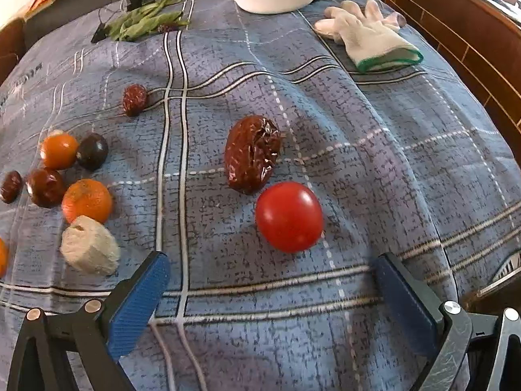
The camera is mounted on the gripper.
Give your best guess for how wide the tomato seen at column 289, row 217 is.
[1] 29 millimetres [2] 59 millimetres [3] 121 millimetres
1

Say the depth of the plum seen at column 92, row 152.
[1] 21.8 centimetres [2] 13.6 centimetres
2

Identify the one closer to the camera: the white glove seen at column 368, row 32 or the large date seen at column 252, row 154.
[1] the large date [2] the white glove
1

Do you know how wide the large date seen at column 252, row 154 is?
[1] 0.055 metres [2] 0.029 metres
2

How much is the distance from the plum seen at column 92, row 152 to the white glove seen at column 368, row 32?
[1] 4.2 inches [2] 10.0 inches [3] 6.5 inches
2

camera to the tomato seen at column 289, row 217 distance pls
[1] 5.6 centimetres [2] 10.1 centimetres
2

